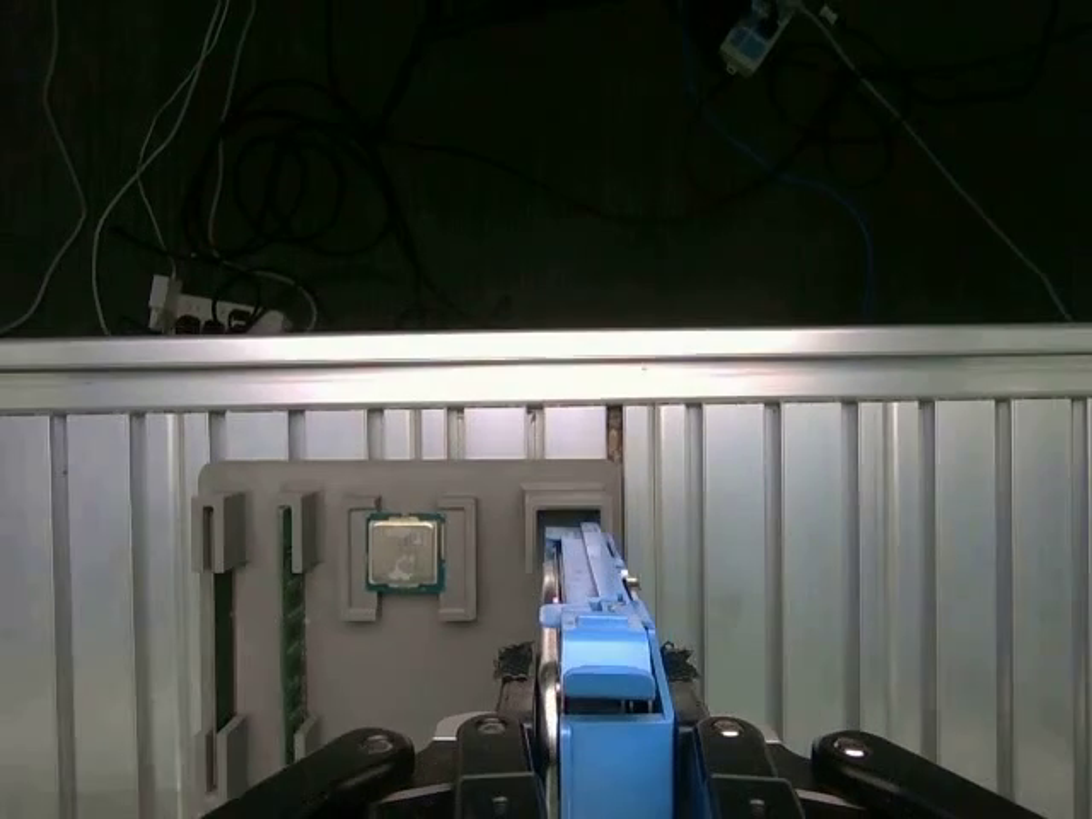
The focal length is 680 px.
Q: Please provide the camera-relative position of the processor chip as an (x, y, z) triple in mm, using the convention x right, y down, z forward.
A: (-66, 57, 314)
